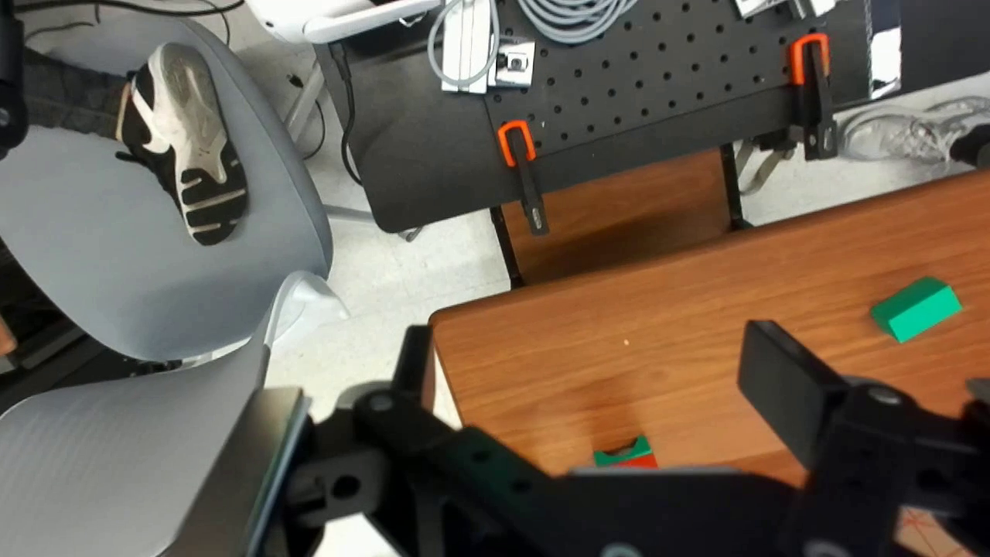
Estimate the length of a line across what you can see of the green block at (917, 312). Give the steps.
True size ≈ 4.4 cm
Edge pixels: (904, 289), (927, 329)
Apparent size = √((927 - 904)² + (329 - 289)²) = 46 px
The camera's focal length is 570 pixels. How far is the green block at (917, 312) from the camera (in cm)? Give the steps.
Depth = focal length × true size / apparent size = 570 × 4.4 / 46 = 54.5 cm
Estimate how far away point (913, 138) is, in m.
1.27
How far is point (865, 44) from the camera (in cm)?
51.8
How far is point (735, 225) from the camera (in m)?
1.33
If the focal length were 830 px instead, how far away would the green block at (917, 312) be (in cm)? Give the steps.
Depth = focal length × true size / apparent size = 830 × 4.4 / 46 = 79.4 cm
